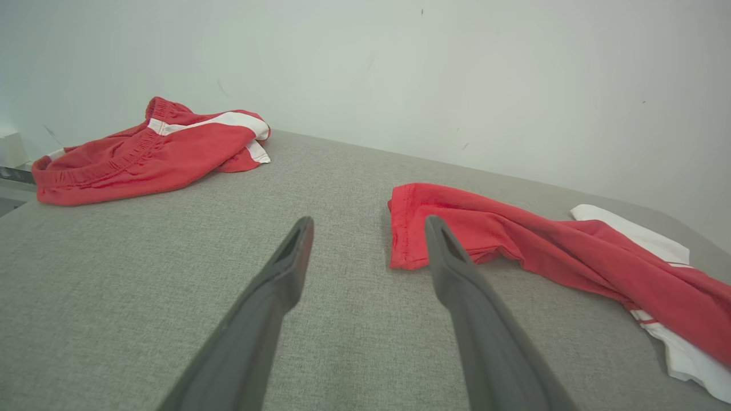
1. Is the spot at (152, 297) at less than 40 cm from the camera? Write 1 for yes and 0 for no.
1
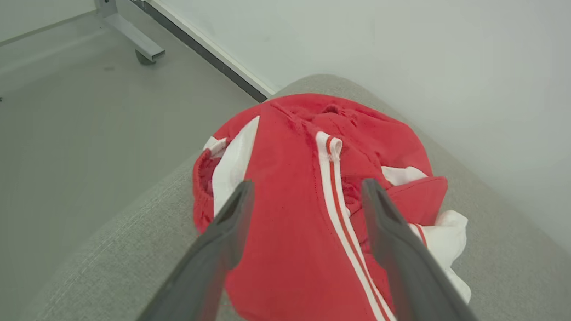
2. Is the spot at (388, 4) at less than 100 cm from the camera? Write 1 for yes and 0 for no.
1
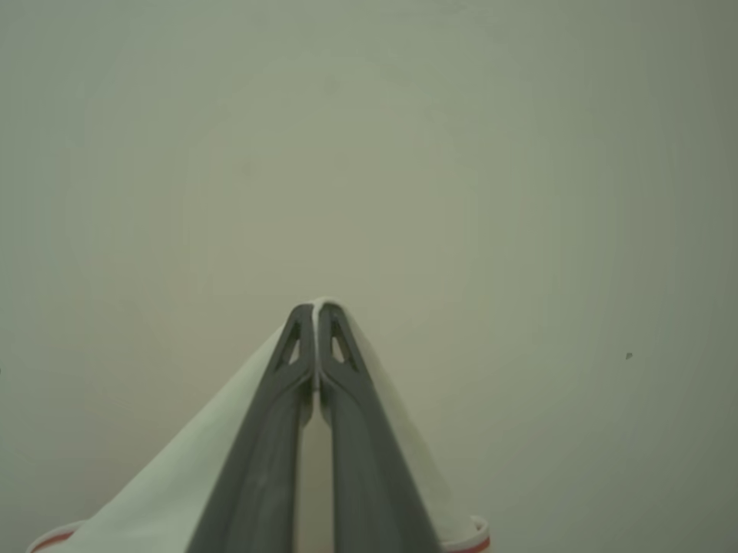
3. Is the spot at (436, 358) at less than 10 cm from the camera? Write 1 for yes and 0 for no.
0
